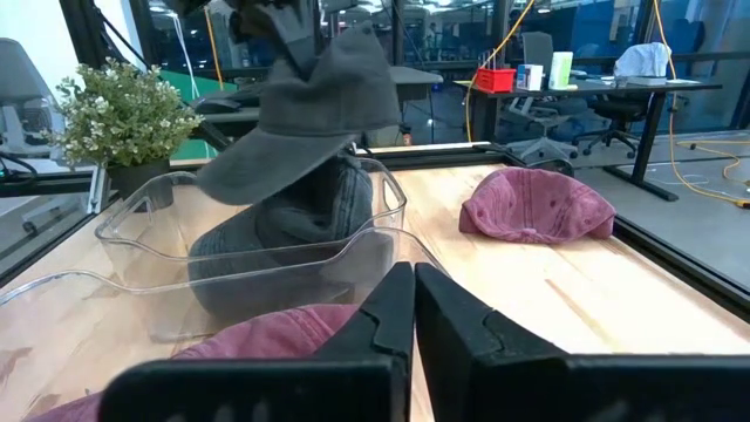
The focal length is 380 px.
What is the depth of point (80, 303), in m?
0.390
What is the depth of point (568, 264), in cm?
43.1
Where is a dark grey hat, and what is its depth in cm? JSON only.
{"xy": [319, 111], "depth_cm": 30.7}
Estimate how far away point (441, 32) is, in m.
3.384
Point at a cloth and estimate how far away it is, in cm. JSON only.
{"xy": [283, 334], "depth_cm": 25.1}
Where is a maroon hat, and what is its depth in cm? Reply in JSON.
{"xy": [530, 205], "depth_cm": 51.6}
